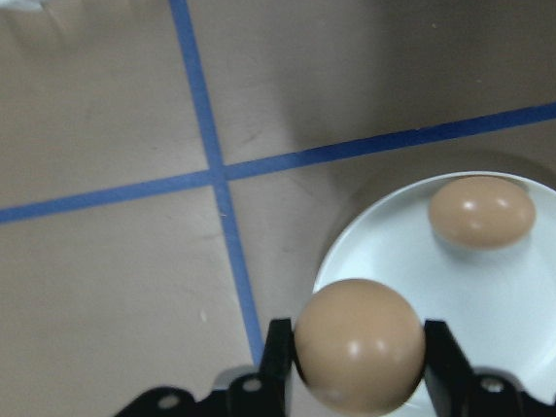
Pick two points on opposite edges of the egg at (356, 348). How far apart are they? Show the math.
True size ≈ 4.0 cm
Edges: (295, 348), (425, 348)
Size in the image = 425 − 295 = 130 px
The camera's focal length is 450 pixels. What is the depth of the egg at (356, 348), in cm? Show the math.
Depth = focal length × true size ÷ size in the image = 450 × 4.0 ÷ 130 = 13.8 cm
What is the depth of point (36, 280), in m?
0.30
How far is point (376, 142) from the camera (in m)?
0.27
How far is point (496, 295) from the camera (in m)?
0.29
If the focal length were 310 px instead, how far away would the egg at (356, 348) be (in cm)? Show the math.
Depth = focal length × true size ÷ size in the image = 310 × 4.0 ÷ 130 = 9.5 cm
